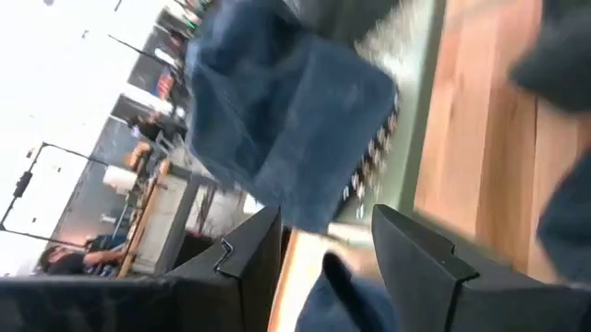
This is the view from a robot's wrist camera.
The photo places point (288,176) at a depth of 22.3 cm.
Point (441,243) lies at a distance from point (155,214) of about 325.5 cm.
The straight-line distance between point (288,176) and point (527,182) is 20.7 cm.
